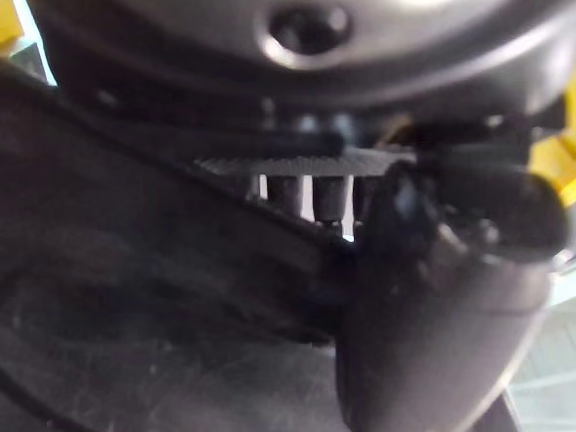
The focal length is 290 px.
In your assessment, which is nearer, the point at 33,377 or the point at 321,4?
the point at 321,4

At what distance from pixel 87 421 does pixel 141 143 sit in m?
0.063

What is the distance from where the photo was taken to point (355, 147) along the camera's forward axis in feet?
0.177

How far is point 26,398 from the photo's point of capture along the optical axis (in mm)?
65

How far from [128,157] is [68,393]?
0.055 meters

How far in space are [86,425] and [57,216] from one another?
0.157 feet

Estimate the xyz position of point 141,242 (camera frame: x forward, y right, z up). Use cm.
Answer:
(7.1, -3.4, -0.6)

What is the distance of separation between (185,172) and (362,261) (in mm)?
44

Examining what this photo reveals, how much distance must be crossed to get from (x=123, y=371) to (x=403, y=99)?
0.274ft

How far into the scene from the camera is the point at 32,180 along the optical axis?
7.0 cm

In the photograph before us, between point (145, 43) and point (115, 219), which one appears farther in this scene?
point (115, 219)

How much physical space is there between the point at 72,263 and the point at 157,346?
28 mm

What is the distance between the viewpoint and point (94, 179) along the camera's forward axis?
7.0 centimetres

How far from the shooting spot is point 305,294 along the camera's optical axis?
69mm

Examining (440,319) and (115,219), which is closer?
(440,319)

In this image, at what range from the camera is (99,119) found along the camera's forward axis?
0.214 ft

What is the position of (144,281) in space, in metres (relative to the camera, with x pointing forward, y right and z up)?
(0.072, -0.035, -0.016)

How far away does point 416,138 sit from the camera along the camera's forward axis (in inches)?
2.07

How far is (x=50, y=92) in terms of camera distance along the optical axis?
6.6cm

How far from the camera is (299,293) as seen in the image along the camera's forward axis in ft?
0.227

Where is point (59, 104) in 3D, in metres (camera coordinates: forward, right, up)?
(0.066, -0.047, 0.023)
